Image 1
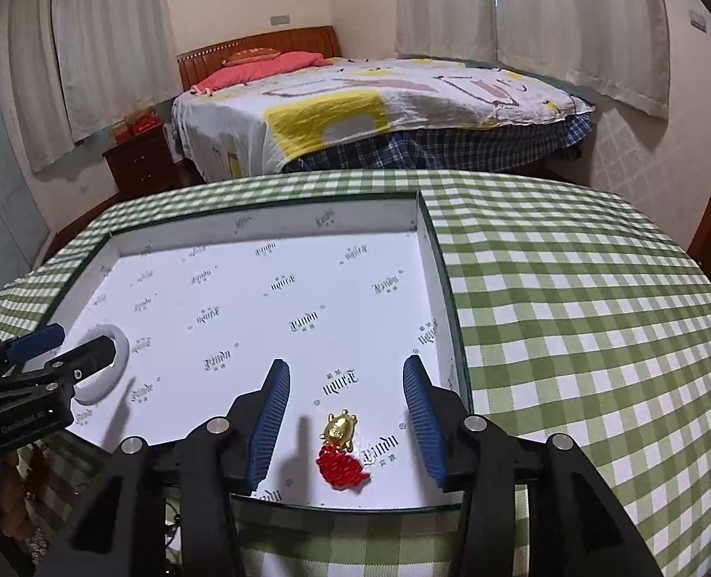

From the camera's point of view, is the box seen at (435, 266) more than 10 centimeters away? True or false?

True.

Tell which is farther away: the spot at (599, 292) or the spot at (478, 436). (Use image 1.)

The spot at (599, 292).

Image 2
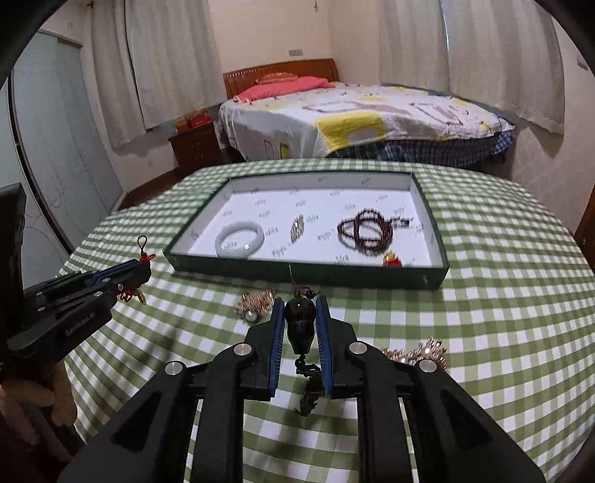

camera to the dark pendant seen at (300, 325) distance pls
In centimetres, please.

About 11.0 centimeters.

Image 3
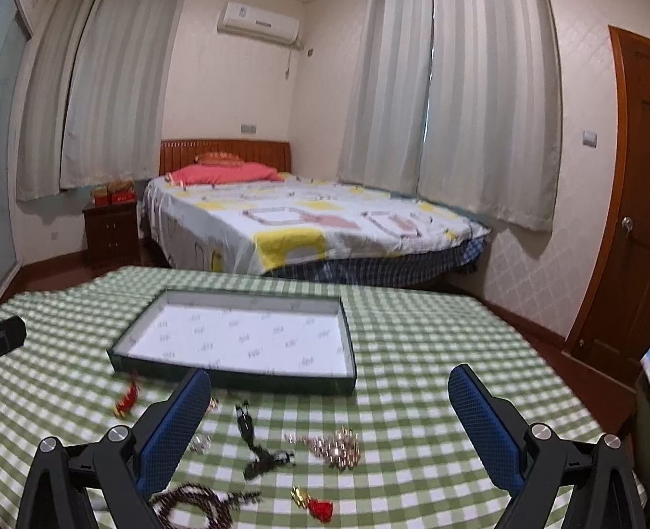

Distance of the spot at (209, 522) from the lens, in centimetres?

About 15.7 centimeters.

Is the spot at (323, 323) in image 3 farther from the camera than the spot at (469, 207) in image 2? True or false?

True.

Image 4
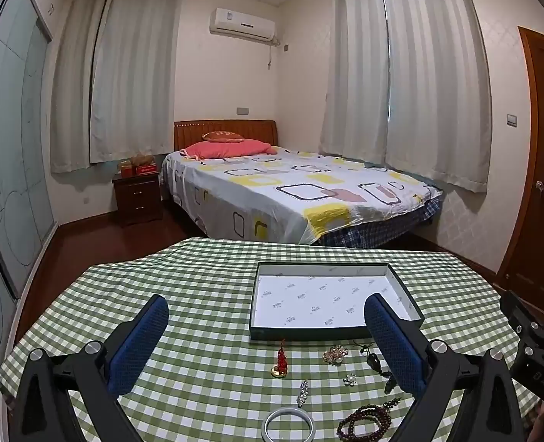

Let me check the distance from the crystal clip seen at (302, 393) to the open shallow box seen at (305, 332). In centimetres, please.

About 10.6 centimeters.

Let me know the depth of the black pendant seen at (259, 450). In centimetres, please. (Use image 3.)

About 24.2 centimeters.

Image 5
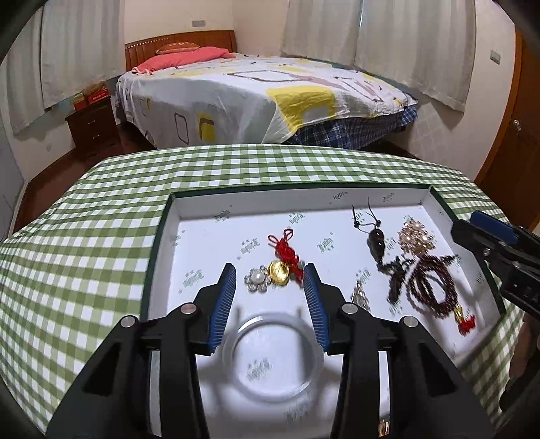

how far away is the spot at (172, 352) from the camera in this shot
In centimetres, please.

About 5.2 centimeters.

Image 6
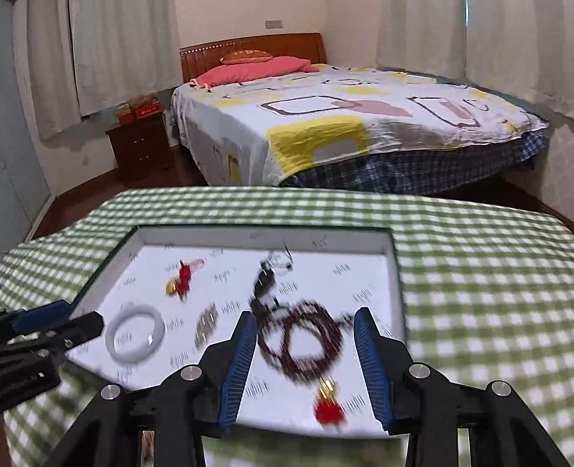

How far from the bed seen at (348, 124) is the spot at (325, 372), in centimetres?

About 48.4 centimeters.

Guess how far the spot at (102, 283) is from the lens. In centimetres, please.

About 28.6 centimeters.

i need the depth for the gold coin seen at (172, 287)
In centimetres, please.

About 29.1 centimeters.

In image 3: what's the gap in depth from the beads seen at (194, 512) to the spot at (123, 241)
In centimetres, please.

About 172.7 centimeters.

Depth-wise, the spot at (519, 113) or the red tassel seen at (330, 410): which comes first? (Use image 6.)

The red tassel seen at (330, 410).

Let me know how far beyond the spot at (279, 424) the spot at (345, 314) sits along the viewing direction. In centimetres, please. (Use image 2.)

About 6.7 centimeters.

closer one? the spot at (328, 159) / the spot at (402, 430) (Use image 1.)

The spot at (402, 430).

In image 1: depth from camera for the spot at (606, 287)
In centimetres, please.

About 18.1 centimeters.

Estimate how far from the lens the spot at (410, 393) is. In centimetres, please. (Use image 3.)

About 33.9 centimeters.

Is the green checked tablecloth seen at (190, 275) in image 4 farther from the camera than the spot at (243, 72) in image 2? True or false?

False.

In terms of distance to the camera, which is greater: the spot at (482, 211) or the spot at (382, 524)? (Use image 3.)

The spot at (482, 211).

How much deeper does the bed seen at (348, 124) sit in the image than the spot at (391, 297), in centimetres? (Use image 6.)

About 29.8 centimeters.

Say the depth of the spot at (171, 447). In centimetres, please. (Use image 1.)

About 6.7 centimeters.

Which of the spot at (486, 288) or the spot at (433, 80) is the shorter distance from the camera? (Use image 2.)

The spot at (486, 288).

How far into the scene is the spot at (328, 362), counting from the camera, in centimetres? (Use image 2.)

About 7.1 centimeters.

